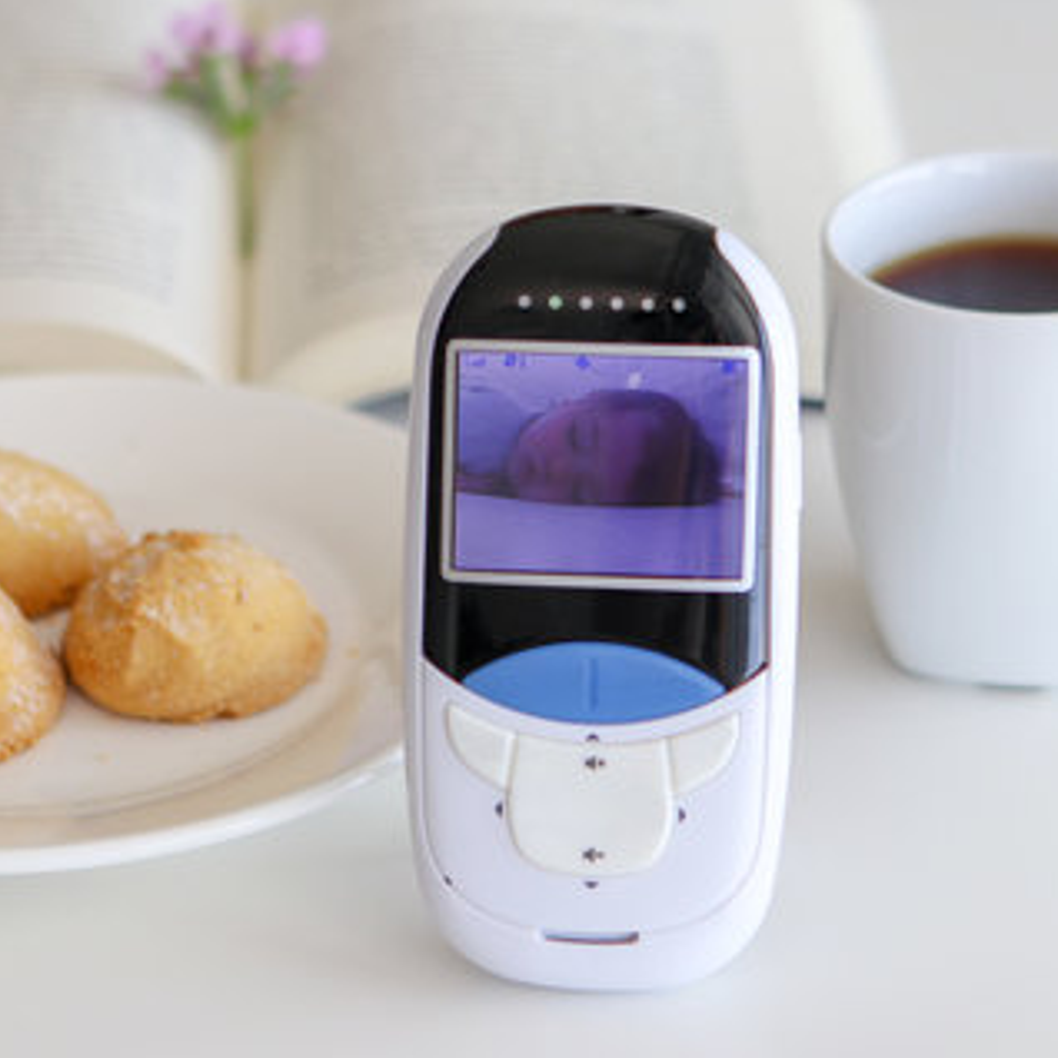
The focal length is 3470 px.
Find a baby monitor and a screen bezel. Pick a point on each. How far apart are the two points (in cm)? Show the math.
Baby monitor: pixel (600, 593), depth ≈ 57.0 cm
Screen bezel: pixel (603, 577), depth ≈ 56.9 cm
Difference in the image plane ≈ 0.3 cm
Depth difference = 57.0 − 56.9 = 0.1 cm
Total distance = √(difference in the image plane² + depth difference²) = √(0.3² + 0.1²) = 0.3 cm
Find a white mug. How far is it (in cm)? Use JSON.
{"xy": [1046, 420], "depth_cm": 62.3}
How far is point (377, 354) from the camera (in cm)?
75.4
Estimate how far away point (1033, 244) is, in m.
0.674
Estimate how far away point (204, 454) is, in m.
0.719
